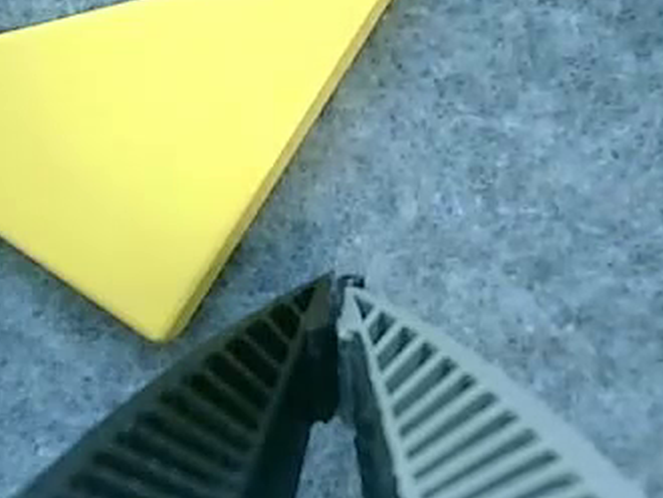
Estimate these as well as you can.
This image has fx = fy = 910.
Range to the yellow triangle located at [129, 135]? 0.124 meters
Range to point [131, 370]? 0.134 meters
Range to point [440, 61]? 0.127 meters
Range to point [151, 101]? 0.124 meters
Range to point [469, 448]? 0.090 meters
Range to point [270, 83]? 0.122 meters
